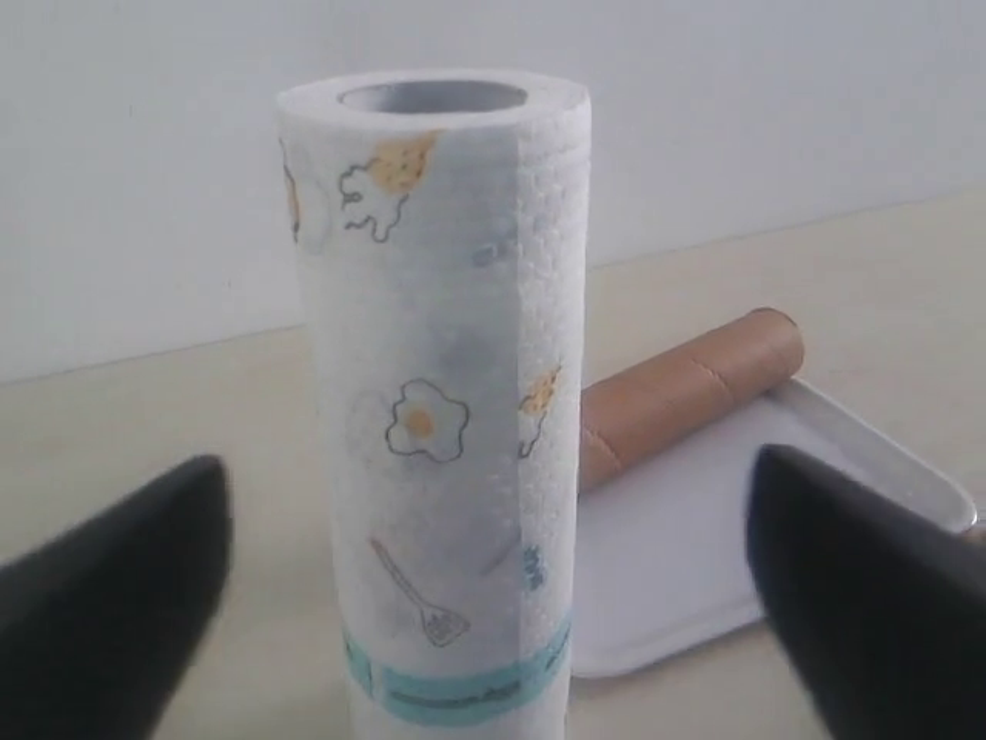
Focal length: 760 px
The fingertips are 19.5 cm off the table.
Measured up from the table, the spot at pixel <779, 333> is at 4.6 cm.
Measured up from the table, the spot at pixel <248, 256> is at 6.7 cm.
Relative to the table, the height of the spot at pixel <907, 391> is 0.0 cm.
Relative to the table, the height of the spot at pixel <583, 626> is 0.0 cm.
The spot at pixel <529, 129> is 24.0 cm above the table.
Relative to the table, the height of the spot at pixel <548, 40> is 20.4 cm.
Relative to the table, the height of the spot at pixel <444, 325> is 19.7 cm.
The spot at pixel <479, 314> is 19.9 cm above the table.
